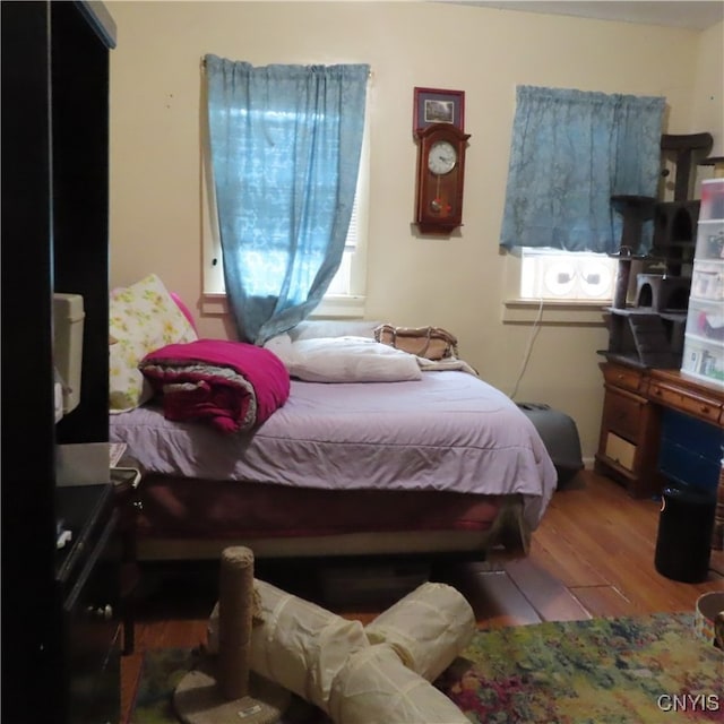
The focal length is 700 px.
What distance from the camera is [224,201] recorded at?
331cm

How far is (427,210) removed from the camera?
3.56 m

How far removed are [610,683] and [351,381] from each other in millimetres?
1460

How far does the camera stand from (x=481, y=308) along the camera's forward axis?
12.4ft

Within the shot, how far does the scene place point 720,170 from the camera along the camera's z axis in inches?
133

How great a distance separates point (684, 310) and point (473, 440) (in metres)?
1.79

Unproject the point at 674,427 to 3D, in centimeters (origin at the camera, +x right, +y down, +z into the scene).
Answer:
(153, 32, 343)

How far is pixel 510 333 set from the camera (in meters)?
3.84

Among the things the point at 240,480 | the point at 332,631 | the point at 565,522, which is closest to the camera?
the point at 332,631

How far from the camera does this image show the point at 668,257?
3668mm

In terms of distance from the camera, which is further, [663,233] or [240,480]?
[663,233]

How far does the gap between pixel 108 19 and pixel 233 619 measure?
142 centimetres

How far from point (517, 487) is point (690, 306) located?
5.34ft

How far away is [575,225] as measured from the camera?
3688mm

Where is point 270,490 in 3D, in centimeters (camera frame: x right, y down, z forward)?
(-30, 42, 232)

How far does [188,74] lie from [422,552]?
2.43 m

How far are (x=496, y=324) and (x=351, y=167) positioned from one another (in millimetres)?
1155

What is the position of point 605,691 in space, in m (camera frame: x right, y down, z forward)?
(0.71, 0.96, 2.04)

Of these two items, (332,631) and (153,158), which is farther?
(153,158)

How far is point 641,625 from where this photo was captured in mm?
2389

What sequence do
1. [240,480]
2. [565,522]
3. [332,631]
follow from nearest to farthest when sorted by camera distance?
[332,631], [240,480], [565,522]

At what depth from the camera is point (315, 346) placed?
312 cm

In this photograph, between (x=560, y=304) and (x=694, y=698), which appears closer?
(x=694, y=698)
